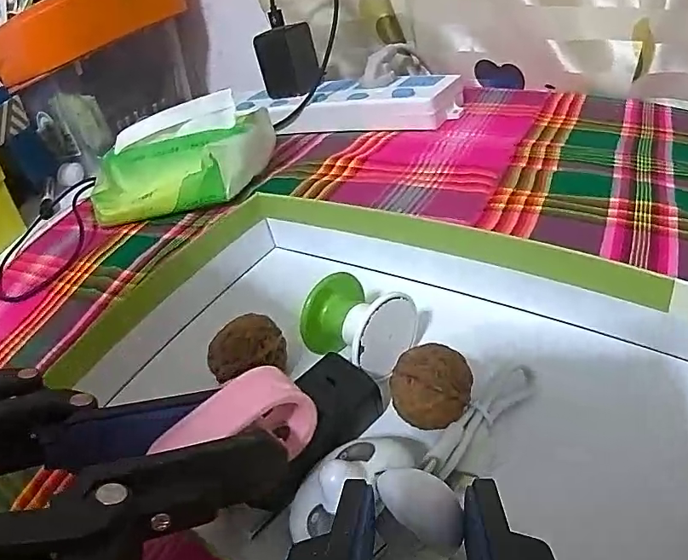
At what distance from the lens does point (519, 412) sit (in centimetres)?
16.5

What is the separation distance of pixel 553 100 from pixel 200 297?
333 mm

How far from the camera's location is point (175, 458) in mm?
110

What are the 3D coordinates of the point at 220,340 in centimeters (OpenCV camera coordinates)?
(-4.7, 2.2, 19.4)

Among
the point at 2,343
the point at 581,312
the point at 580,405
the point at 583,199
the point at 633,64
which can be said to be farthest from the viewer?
the point at 633,64

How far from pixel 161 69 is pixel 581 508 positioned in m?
0.62

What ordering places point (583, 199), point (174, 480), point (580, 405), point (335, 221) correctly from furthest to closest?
point (583, 199) → point (335, 221) → point (580, 405) → point (174, 480)

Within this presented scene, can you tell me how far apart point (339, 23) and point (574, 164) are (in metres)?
0.29

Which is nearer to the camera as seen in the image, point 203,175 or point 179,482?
point 179,482

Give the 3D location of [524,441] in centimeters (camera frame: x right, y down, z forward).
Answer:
(5.8, 5.1, 15.5)

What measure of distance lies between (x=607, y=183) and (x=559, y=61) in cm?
18.6

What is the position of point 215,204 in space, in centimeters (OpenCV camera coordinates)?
(-9.1, -5.5, 36.1)

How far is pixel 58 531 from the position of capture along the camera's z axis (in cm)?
8.2

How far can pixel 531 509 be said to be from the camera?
0.446ft

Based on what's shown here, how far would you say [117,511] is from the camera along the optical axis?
91 millimetres

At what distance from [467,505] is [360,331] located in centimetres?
8.2

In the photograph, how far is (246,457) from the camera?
12.0cm

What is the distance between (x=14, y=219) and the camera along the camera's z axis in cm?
46.8

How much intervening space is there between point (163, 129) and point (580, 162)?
11.53 inches

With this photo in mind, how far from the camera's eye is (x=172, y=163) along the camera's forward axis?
360 millimetres

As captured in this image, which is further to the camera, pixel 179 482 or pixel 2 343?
pixel 2 343

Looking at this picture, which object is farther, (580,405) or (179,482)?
(580,405)

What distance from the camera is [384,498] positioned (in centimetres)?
11.1
